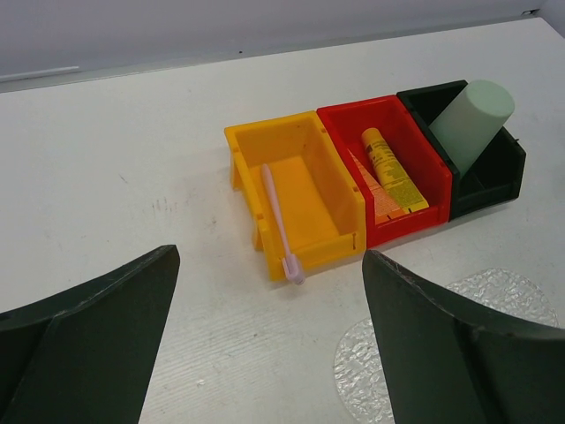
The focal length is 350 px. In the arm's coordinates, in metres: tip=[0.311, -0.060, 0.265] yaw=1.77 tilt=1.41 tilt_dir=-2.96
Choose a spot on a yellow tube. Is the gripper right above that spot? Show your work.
Yellow tube: at (393, 177)
Spot straight below the gripper: (249, 351)
Offset right in the picture ≈ 0.171 m
Offset up in the picture ≈ 0.210 m
Picture right, in the arm's axes = (cos(yaw), sin(yaw)) = (cos(1.77), sin(1.77)) = (-0.198, 0.980)
Picture up, in the arm's axes = (-sin(yaw), cos(yaw)) = (-0.980, -0.198)
Move = offset right * picture right + offset up * picture up = 0.171 * (-0.198, 0.980) + 0.210 * (-0.980, -0.198) = (-0.240, 0.126) m
Goal = tip + move = (0.311, -0.060) + (-0.240, 0.126) = (0.071, 0.066) m
Distance to move = sqrt((-0.240)^2 + 0.126^2) = 0.271 m
Lined up (within 0.02 m)? 0.271 >= 0.02, so no
